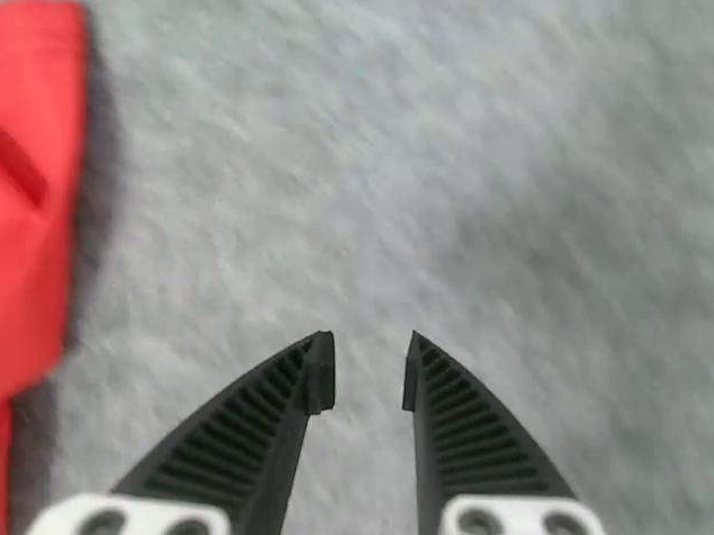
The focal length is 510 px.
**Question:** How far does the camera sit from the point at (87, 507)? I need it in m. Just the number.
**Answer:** 0.072

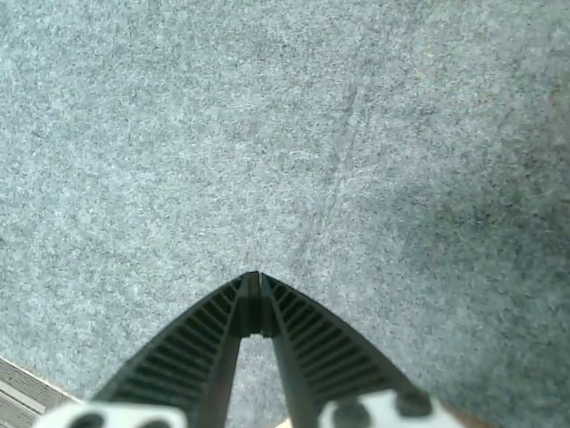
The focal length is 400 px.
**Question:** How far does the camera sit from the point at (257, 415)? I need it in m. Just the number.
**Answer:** 0.234

